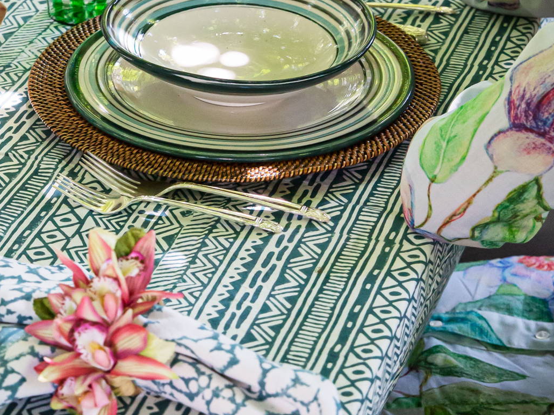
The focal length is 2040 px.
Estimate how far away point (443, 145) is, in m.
1.496
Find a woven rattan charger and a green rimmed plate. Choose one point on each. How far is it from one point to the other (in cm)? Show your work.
Woven rattan charger: at (213, 170), depth ≈ 154.6 cm
Green rimmed plate: at (240, 117), depth ≈ 161.4 cm
Offset across the image ≈ 4.7 cm
Depth offset = 161.4 - 154.6 = 6.8 cm
Distance = √(offset across the image² + depth offset²) = √(4.7² + 6.8²) = 8.3 cm
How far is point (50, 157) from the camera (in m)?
1.606
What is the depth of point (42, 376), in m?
1.326
